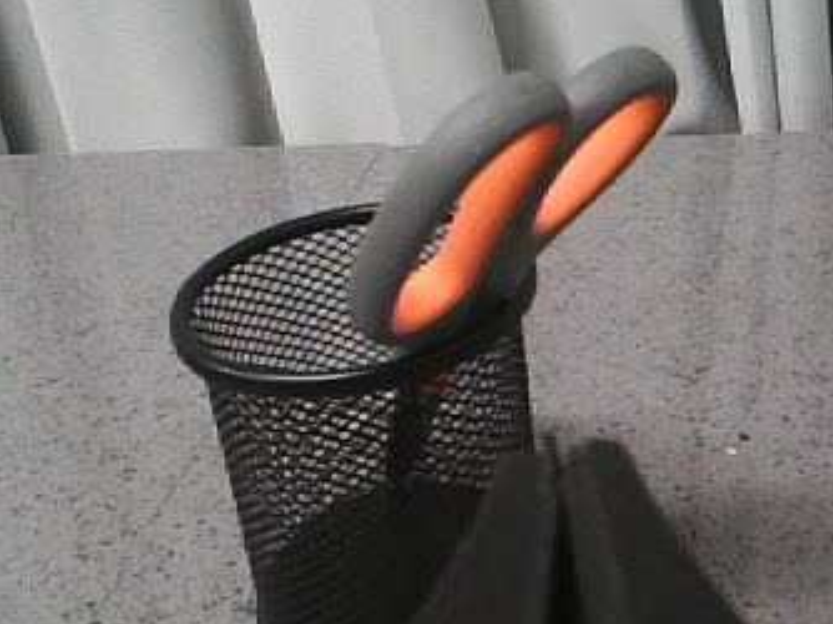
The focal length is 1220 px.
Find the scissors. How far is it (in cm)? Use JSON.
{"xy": [532, 148], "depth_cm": 21.9}
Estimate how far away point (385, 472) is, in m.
0.275
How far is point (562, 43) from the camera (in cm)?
65.7
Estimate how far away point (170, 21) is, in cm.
63.9
